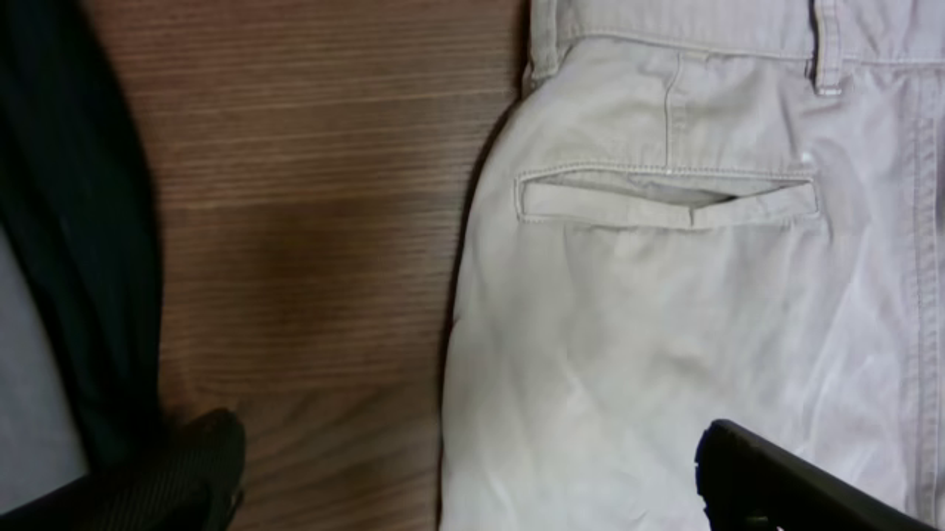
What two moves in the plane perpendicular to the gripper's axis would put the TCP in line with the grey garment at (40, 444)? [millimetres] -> Left by 168 mm / down by 70 mm.
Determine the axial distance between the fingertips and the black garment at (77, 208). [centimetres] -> 10.7 cm.
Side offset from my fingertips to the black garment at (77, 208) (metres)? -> Left by 0.156 m.
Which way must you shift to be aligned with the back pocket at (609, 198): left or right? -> Right.
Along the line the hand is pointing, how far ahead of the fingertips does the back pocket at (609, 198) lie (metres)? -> 0.150 m.
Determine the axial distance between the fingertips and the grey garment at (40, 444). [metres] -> 0.064 m.
